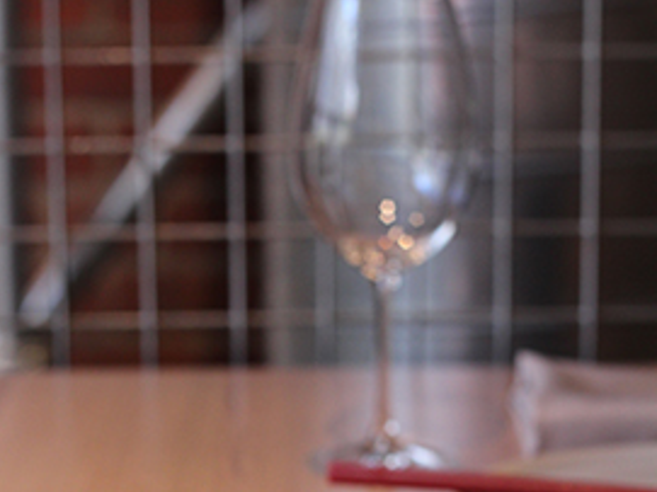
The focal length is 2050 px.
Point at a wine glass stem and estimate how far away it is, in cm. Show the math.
Location: (384, 355)
Opposite edges: (384, 279), (384, 435)
Apparent size = 435 − 279 = 156 px
Actual size ≈ 9.5 cm
Depth = focal length × actual size ÷ apparent size = 2050 × 9.5 ÷ 156 = 124.8 cm
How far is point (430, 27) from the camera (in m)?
1.195
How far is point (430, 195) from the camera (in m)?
1.201
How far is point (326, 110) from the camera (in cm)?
118.7
